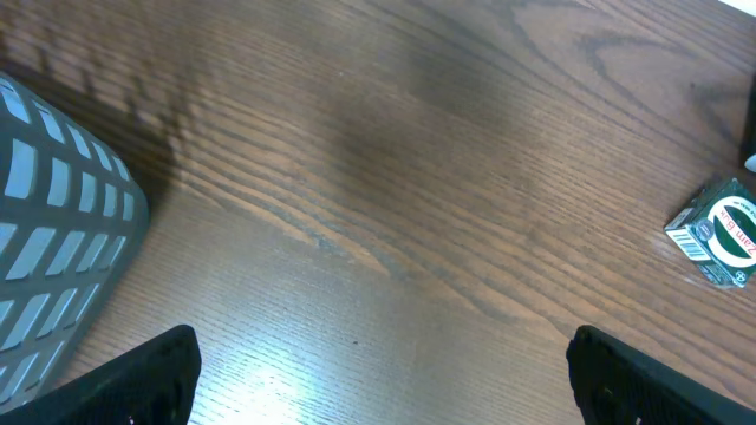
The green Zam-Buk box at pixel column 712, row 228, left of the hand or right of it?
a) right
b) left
a
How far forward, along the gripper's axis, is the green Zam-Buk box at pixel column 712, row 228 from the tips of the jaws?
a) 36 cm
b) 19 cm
b
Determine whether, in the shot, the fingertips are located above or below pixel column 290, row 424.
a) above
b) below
a
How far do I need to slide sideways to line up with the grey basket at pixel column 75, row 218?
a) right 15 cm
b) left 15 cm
b
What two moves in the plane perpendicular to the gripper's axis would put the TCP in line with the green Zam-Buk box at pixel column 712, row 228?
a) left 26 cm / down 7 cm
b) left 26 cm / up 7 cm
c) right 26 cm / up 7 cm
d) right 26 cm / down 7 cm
d
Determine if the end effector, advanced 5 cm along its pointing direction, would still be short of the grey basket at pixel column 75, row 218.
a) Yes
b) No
a
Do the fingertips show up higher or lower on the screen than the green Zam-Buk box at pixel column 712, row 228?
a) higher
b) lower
b
